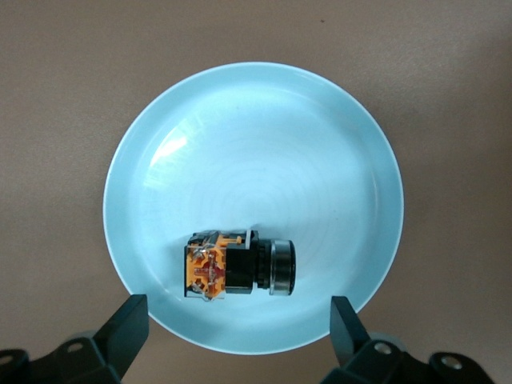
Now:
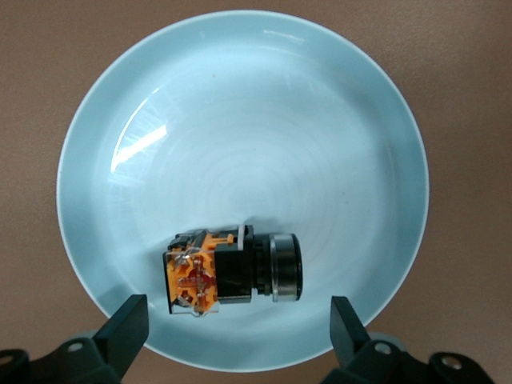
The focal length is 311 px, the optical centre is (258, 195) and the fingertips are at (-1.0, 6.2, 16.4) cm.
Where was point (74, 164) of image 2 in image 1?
[120, 169]
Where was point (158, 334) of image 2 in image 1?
[172, 314]
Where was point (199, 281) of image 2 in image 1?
[211, 271]
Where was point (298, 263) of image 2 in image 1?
[293, 264]
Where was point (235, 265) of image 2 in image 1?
[241, 261]
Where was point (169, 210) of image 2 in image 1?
[189, 212]
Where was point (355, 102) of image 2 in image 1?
[349, 137]
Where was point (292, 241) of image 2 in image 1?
[289, 246]
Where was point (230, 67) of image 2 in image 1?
[250, 102]
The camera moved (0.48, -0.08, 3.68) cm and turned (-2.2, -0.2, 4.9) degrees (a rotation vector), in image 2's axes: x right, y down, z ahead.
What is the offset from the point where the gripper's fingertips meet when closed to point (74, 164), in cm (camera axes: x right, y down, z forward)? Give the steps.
Match in image 1: (120, 169)
Lens distortion: small
Without the rotation = (120, 169) rotated by (2.2, 0.2, -4.9) degrees = (119, 169)
Disparity in x = 119 − 74 = 45 px
Pixels from centre = 119 − 258 = -139 px
Depth = (focal length × move right − pixels from centre × move ahead) / disparity = (311 × 0.48 − (-139) × 3.68) / 45 = (149.28 − (-511.52)) / 45 = 660.8 / 45 = 14.7 cm
Right of the camera = (x − centre x) × depth / focal length = (74 − 258) × 14.7 / 311 = -8.7 cm
Down from the camera = (y − centre y) × depth / focal length = (164 − 195) × 14.7 / 311 = -1.5 cm
Offset = (right, down, depth) − fingertips = (-8.7, -1.5, 14.7) − (-1.0, 6.2, 16.4) = (-7.7, -7.7, -1.7) cm
Would closing now pinch that exact spot? no
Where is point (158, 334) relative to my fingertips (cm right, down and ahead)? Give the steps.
Match in image 1: (172, 314)
Lens distortion: small
Without the rotation = (172, 314) rotated by (2.2, 0.2, -4.9) degrees = (184, 307)
Disparity in y = 307 − 334 = -27 px
Pixels from centre = 307 − 195 = 112 px
Depth = (focal length × move down − pixels from centre × move ahead) / disparity = (311 × (-0.08) − 112 × 3.68) / (-27) = (-24.88 − 412.16) / (-27) = -437.04 / (-27) = 16.2 cm
Right of the camera = (x − centre x) × depth / focal length = (158 − 258) × 16.2 / 311 = -5.2 cm
Down from the camera = (y − centre y) × depth / focal length = (334 − 195) × 16.2 / 311 = 7.2 cm
Offset = (right, down, depth) − fingertips = (-5.2, 7.2, 16.2) − (-1.0, 6.2, 16.4) = (-4.2, 1.0, -0.2) cm
Would closing now pinch that exact spot? maybe
